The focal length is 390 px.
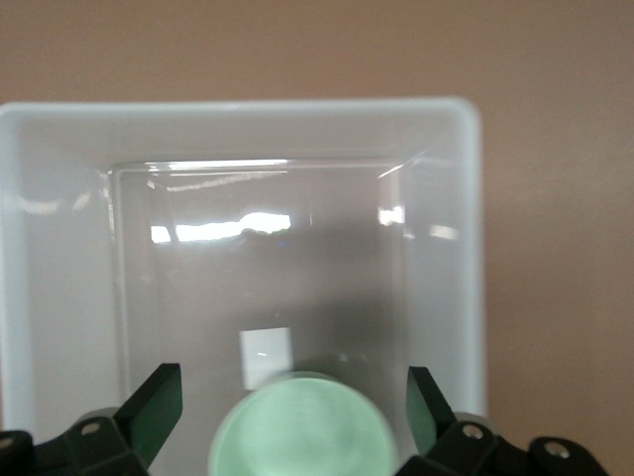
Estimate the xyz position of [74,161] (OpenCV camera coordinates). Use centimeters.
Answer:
(-15.5, -5.1, 24.1)

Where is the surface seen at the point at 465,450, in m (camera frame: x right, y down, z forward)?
(0.037, 0.053, 0.097)

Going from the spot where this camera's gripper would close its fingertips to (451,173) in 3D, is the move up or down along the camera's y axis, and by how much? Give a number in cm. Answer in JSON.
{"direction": "up", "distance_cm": 10.3}

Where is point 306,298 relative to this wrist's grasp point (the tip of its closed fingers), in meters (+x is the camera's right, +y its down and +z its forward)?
(0.000, -0.019, 0.133)

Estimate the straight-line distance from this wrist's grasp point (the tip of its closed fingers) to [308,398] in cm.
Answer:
14.4

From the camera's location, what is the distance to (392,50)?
30.0cm

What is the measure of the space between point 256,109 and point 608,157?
0.969 feet

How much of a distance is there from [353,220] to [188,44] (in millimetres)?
183

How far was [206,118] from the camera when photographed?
0.206 meters

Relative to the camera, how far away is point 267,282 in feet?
0.966

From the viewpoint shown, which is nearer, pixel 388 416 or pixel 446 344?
pixel 446 344

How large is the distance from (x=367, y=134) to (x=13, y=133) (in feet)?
0.622

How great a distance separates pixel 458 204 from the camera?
8.52 inches

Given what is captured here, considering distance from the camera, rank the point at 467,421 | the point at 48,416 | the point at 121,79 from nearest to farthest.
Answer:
the point at 467,421 < the point at 48,416 < the point at 121,79

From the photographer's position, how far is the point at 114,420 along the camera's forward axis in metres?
0.114

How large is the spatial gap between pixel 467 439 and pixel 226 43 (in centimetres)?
30.0

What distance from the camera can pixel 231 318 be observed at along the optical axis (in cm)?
29.3

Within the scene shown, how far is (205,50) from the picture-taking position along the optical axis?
0.950ft

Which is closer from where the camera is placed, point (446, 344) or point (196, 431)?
point (446, 344)

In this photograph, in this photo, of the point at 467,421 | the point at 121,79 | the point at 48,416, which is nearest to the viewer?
the point at 467,421

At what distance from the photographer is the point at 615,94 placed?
31.3 cm

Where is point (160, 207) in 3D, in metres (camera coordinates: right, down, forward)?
(-0.120, -0.026, 0.288)

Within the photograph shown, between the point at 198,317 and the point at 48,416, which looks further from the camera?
the point at 198,317

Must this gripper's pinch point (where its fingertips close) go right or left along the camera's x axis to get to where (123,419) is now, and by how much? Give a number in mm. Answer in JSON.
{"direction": "left", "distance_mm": 49}

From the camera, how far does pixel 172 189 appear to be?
0.288 metres

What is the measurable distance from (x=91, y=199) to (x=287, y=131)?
14.7 cm

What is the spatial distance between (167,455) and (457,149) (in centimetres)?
29.9
